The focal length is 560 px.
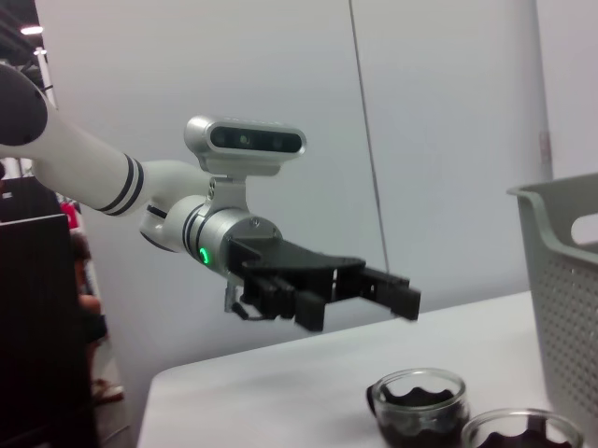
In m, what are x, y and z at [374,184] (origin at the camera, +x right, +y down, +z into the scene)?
(0.101, -0.062, 0.822)

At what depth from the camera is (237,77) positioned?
2.549ft

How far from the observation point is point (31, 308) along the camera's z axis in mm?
600

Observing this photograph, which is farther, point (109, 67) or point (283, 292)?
point (109, 67)

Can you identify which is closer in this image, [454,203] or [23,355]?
[23,355]

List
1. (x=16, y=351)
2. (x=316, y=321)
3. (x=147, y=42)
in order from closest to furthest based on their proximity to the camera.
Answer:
(x=316, y=321)
(x=16, y=351)
(x=147, y=42)

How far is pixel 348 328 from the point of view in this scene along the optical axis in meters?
0.831

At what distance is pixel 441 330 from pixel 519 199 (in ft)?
1.029

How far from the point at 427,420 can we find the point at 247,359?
352 millimetres

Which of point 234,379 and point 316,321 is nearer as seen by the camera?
point 316,321

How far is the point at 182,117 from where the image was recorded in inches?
30.53

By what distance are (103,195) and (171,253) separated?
32.1 centimetres

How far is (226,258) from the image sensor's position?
0.442 metres

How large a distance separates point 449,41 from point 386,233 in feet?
0.938

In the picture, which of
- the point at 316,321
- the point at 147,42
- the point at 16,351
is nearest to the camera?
the point at 316,321

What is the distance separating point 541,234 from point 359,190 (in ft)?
1.351

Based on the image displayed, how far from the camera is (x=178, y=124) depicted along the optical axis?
0.776m

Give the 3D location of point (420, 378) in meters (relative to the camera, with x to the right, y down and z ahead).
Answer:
(0.104, 0.138, 0.516)

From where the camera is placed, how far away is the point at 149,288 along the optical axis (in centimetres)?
79.2

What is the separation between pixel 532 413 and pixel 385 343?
308 millimetres

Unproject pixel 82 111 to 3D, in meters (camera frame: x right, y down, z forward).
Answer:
(-0.296, -0.154, 0.761)

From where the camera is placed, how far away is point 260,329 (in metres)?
0.816

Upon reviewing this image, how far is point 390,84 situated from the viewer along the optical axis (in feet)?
2.636
